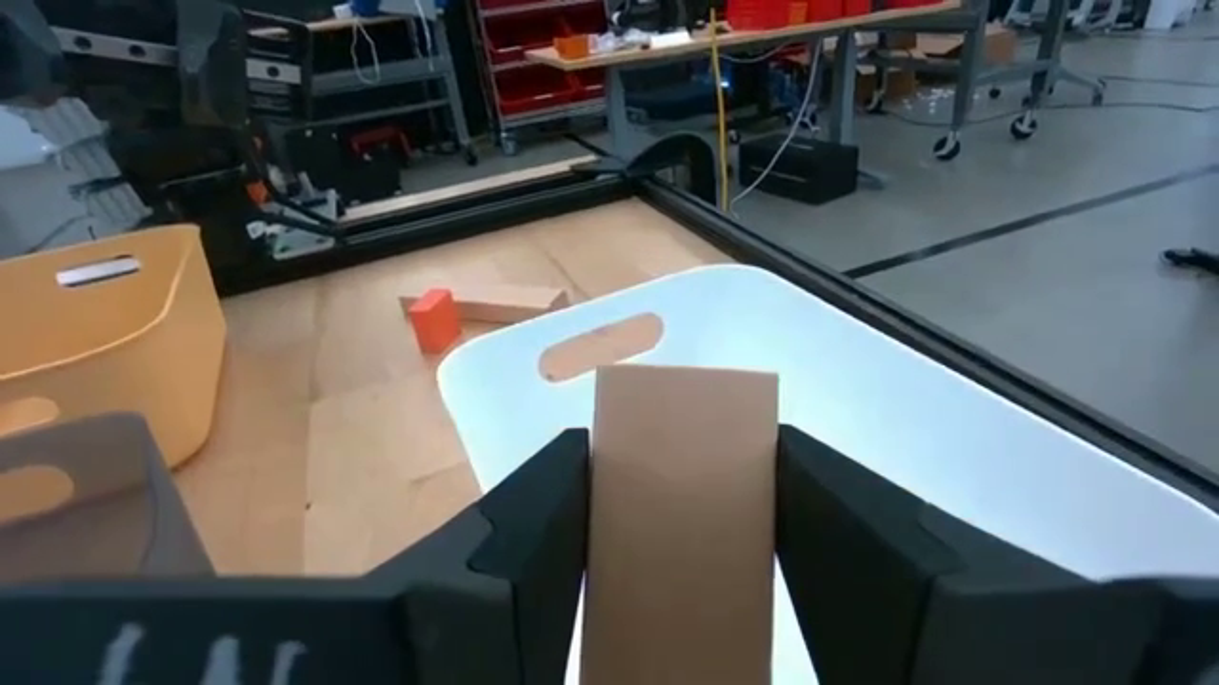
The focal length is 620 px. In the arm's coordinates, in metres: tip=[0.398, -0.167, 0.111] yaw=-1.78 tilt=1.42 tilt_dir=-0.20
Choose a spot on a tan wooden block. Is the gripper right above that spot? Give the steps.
Tan wooden block: pixel (680, 514)
Spot straight below the gripper: (669, 451)
Offset right in the image ≈ 0.001 m
Offset up in the image ≈ -0.017 m
Image right, in the arm's axes = (cos(yaw), sin(yaw)) = (cos(-1.78), sin(-1.78)) = (-0.208, -0.978)
Image up, in the arm's axes = (-sin(yaw), cos(yaw)) = (0.978, -0.208)
Move = offset right · image right + offset up · image up = 0.001 · (-0.208, -0.978) + (-0.017) · (0.978, -0.208) = (-0.017, 0.003) m
Target = tip + move = (0.398, -0.167) + (-0.017, 0.003) = (0.381, -0.164) m
Distance to move = √((-0.017)² + 0.003²) = 0.017 m
Lined up (within 0.02 m)? 0.017 < 0.02, so yes
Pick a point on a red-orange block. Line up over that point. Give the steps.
Red-orange block: pixel (433, 320)
Spot straight below the gripper: (669, 451)
Offset right in the image ≈ -0.128 m
Offset up in the image ≈ 0.248 m
Image right, in the arm's axes = (cos(yaw), sin(yaw)) = (cos(-1.78), sin(-1.78)) = (-0.208, -0.978)
Image up, in the arm's axes = (-sin(yaw), cos(yaw)) = (0.978, -0.208)
Move = offset right · image right + offset up · image up = -0.128 · (-0.208, -0.978) + 0.248 · (0.978, -0.208) = (0.269, 0.074) m
Target = tip + move = (0.398, -0.167) + (0.269, 0.074) = (0.667, -0.093) m
Distance to move = √(0.269² + 0.074²) = 0.279 m
Lined up before moving (within 0.02 m)? 0.279 ≥ 0.02, so no
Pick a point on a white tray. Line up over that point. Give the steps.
White tray: pixel (915, 410)
Spot straight below the gripper: (669, 451)
Offset right in the image ≈ 0.079 m
Offset up in the image ≈ 0.070 m
Image right, in the arm's axes = (cos(yaw), sin(yaw)) = (cos(-1.78), sin(-1.78)) = (-0.208, -0.978)
Image up, in the arm's axes = (-sin(yaw), cos(yaw)) = (0.978, -0.208)
Move = offset right · image right + offset up · image up = 0.079 · (-0.208, -0.978) + 0.070 · (0.978, -0.208) = (0.052, -0.092) m
Target = tip + move = (0.398, -0.167) + (0.052, -0.092) = (0.450, -0.259) m
Distance to move = √(0.052² + (-0.092)²) = 0.106 m
Lined up before moving (within 0.02 m)? 0.106 ≥ 0.02, so no
